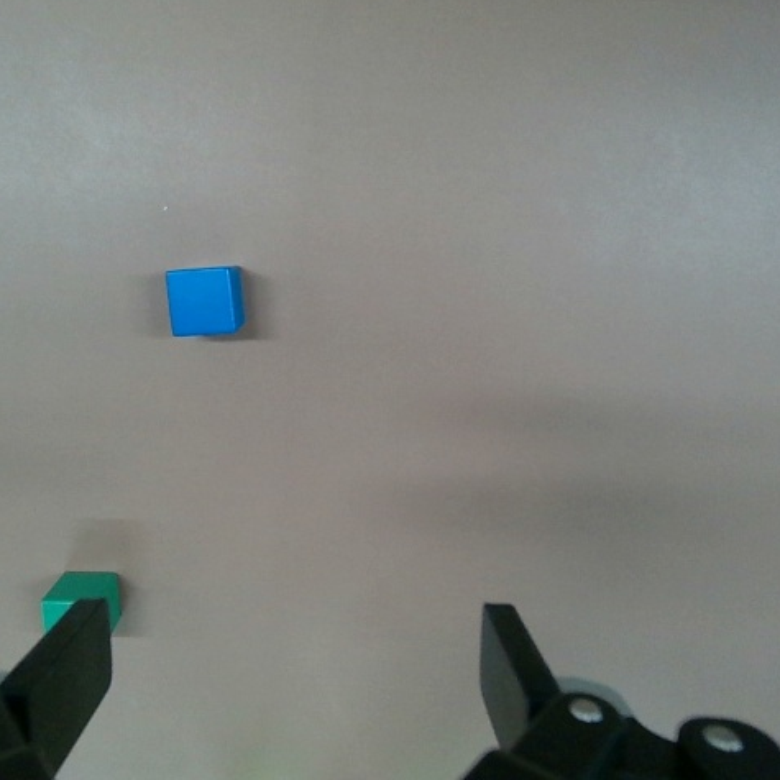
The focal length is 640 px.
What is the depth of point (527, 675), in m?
0.116
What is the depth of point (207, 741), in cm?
60.6
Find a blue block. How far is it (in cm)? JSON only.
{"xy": [206, 304], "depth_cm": 48.6}
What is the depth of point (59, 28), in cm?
48.3
